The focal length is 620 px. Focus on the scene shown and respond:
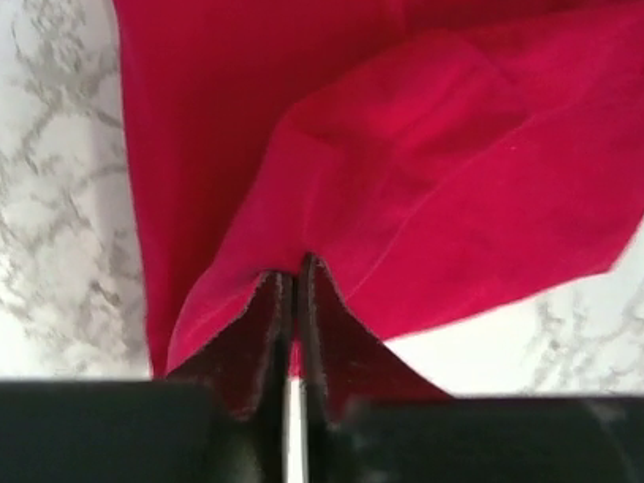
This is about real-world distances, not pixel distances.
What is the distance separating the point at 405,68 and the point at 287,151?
0.149ft

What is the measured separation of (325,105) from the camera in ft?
0.598

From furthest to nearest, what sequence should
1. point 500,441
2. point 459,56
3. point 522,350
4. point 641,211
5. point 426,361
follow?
point 522,350 → point 426,361 → point 641,211 → point 459,56 → point 500,441

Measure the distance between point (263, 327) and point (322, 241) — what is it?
0.060 metres

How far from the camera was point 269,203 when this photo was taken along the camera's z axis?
165 mm

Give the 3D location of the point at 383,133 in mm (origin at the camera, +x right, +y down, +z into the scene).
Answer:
(18, -32, 184)

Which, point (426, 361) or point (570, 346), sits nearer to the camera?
point (426, 361)

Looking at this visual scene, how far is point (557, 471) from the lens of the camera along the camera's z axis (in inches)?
1.27

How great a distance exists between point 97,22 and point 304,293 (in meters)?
0.106

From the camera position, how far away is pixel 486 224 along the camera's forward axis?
240 mm

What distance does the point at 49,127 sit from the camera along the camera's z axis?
0.176m

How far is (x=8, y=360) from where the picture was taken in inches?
8.09

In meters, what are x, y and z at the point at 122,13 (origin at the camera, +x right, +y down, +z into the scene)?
(-0.056, -0.064, 0.167)

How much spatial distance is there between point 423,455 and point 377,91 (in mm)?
161

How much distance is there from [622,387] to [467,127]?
0.872 ft

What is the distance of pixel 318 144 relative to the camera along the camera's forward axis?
6.89 inches

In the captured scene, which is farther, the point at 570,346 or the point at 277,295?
the point at 570,346

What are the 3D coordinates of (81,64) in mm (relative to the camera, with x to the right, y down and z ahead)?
(-69, -51, 172)

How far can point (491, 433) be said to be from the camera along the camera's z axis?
3.3cm

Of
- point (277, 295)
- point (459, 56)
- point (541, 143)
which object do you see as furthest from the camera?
point (541, 143)

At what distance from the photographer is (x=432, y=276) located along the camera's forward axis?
244 millimetres

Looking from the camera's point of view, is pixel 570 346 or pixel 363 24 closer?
pixel 363 24

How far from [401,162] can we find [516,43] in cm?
4.9
